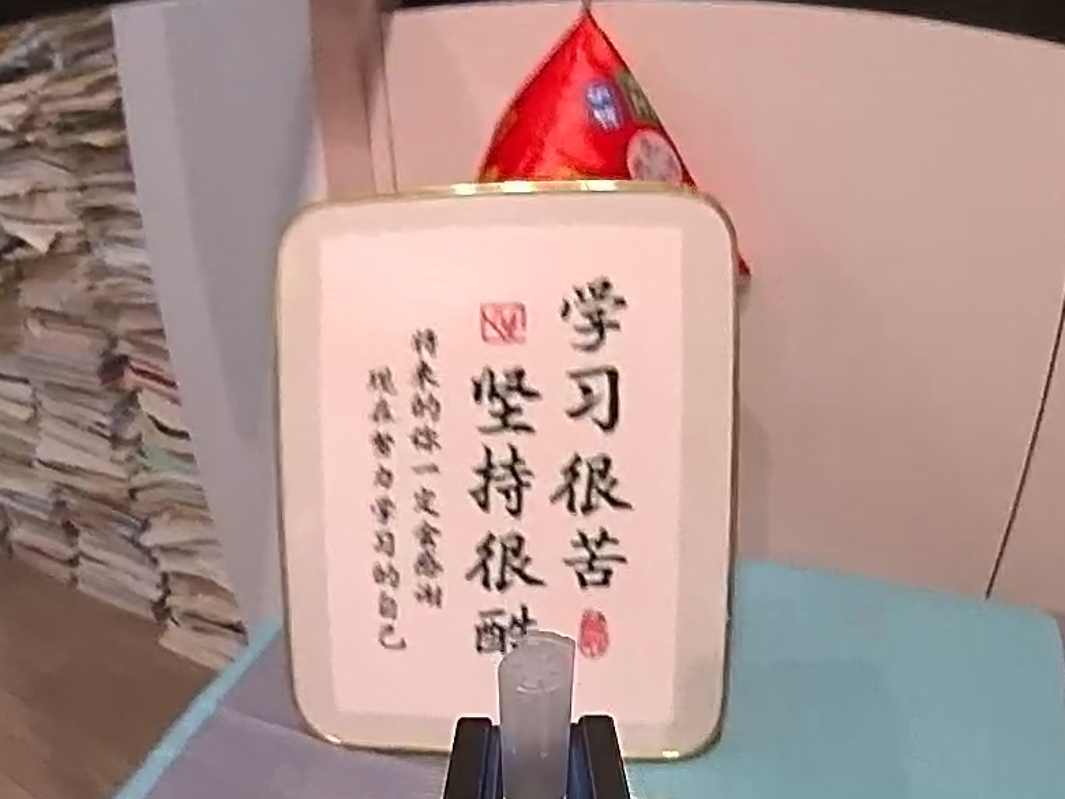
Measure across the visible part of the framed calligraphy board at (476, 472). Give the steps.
True size: about 19.1 cm
Opposite edges: (280, 472), (734, 472)
Size in the image = 734 - 280 = 454 px
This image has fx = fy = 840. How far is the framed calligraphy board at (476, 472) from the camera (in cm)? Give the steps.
Distance = focal length * true size / size in the image = 840 * 19.1 / 454 = 35.3 cm
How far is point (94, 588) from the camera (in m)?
1.278
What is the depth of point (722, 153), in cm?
52.5
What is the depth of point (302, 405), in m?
0.345
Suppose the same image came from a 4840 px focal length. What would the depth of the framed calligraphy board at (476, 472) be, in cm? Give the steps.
Distance = focal length * true size / size in the image = 4840 * 19.1 / 454 = 203.6 cm
